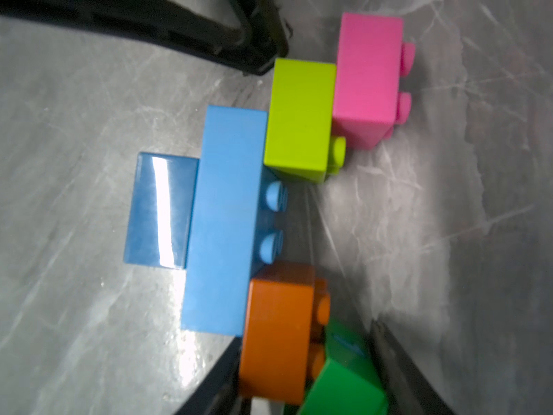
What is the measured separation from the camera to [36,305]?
0.113 meters

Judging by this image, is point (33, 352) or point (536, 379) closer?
point (536, 379)

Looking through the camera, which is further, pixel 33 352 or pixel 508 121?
pixel 33 352

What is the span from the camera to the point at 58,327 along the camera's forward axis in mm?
112

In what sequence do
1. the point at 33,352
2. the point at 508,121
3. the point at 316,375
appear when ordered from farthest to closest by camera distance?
the point at 33,352, the point at 508,121, the point at 316,375

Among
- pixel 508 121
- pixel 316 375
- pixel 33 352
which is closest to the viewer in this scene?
pixel 316 375

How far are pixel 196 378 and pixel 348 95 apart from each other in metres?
0.118

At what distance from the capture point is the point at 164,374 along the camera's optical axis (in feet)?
0.344

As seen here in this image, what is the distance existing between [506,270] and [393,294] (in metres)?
0.049

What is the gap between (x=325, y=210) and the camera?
0.098m

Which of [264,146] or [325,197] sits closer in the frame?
[264,146]

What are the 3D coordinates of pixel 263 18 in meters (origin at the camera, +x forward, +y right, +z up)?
(0.067, -0.003, 0.051)

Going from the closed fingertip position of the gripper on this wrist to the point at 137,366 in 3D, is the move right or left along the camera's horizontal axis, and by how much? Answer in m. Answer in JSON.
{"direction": "left", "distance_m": 0.071}

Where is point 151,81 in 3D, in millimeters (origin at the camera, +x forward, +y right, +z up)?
(110, -55, 53)

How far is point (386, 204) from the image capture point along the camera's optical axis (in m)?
0.094

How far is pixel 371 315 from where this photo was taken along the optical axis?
0.094 metres

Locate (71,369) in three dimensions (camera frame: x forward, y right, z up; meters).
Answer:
(0.110, -0.084, -0.063)

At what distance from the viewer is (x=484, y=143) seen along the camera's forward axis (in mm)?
89

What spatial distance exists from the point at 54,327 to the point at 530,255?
0.203 metres

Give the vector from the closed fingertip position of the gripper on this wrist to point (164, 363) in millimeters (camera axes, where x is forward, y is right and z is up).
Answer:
(10, -59, -12)

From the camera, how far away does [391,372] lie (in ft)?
0.220

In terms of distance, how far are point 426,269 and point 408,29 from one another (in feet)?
0.326

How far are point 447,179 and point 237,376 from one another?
0.106 meters

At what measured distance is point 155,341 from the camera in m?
0.106

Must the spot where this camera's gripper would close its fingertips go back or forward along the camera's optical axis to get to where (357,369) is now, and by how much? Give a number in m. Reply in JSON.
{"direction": "back", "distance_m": 0.029}

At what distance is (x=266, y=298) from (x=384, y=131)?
6.1 cm

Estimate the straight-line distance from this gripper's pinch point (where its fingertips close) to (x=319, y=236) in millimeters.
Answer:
38
